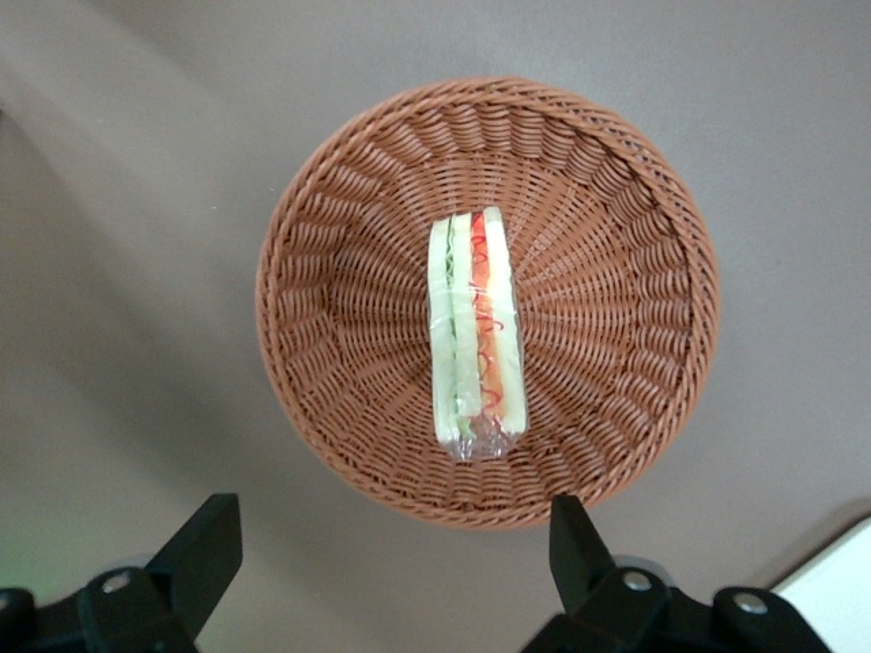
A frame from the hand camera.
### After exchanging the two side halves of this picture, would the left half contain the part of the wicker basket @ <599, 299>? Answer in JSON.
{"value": "yes"}

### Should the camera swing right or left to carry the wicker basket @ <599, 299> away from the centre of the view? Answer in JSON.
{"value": "left"}

